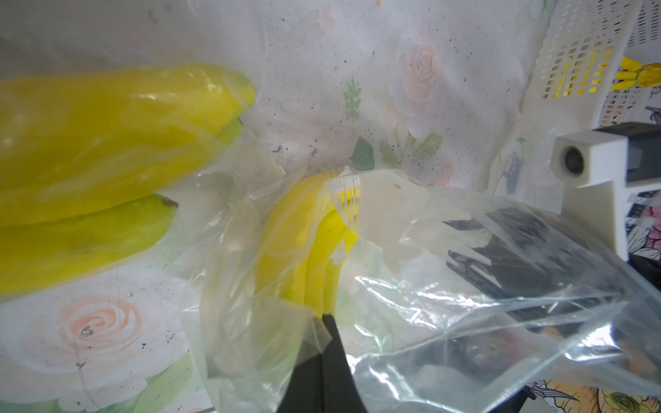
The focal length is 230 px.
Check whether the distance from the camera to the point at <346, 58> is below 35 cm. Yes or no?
yes
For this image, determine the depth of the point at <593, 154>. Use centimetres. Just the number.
16.3
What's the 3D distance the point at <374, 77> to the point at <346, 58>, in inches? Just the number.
1.5
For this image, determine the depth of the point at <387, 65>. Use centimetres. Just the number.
23.6
